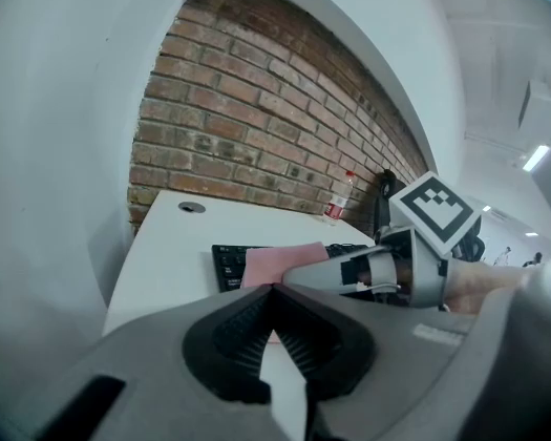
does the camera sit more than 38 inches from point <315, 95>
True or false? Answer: false
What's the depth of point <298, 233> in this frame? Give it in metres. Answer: It's 0.457 metres away.
